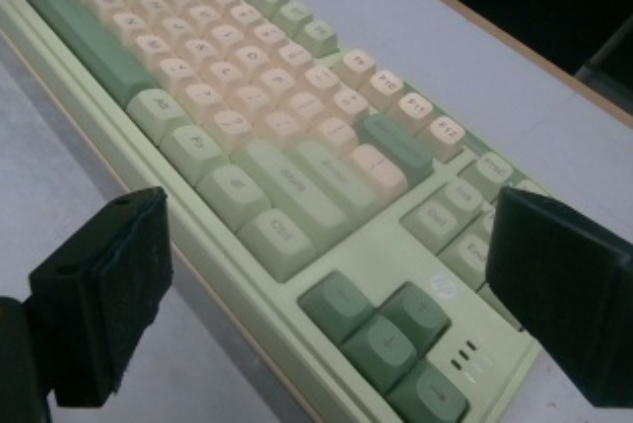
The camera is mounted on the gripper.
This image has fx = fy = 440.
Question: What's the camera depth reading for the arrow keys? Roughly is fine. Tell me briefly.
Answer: The arrow keys lies at roughly 13 cm from the camera.

